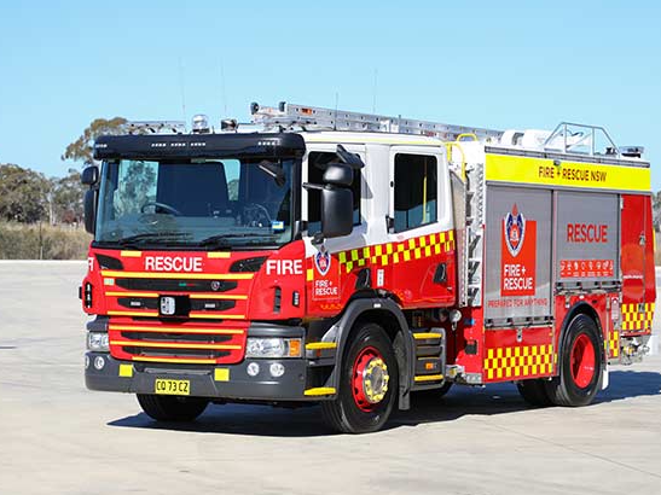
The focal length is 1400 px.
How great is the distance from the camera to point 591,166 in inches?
629

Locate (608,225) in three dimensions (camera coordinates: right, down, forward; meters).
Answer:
(3.24, -0.26, 16.22)

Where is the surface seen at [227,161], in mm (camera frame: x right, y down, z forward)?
(-890, -749, 12100)

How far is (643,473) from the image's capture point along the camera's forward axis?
10585mm

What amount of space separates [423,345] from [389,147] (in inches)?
78.0

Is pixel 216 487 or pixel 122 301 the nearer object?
pixel 216 487

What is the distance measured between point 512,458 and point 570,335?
4438mm

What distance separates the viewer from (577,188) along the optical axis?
614 inches

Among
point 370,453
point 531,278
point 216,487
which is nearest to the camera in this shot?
point 216,487

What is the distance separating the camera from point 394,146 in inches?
508

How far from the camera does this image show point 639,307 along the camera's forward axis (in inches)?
665

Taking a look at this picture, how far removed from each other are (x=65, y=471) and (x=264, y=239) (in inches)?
105

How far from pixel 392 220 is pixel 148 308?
2352 millimetres

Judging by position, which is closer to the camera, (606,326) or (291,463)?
(291,463)

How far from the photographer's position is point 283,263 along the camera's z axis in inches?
460

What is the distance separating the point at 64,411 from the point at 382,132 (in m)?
4.29

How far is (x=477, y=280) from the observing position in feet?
45.6

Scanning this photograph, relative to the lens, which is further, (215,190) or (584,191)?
(584,191)

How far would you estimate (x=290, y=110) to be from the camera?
1275cm

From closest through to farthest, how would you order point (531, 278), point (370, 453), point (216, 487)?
1. point (216, 487)
2. point (370, 453)
3. point (531, 278)

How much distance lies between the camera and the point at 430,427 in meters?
13.3

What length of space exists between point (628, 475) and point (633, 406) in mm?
5166

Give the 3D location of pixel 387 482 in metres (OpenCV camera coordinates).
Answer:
(0.41, 1.68, 9.98)
